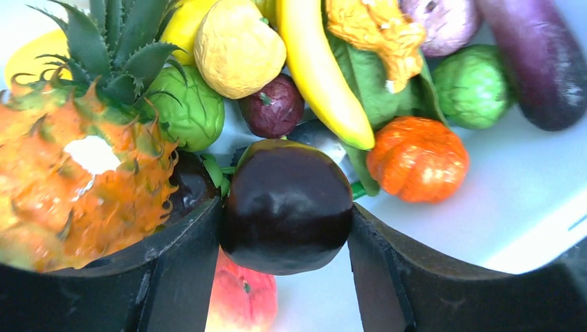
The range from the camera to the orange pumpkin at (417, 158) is 0.22 meters.
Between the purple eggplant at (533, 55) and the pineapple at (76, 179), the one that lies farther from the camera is the purple eggplant.
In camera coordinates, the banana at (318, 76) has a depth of 0.21 meters.
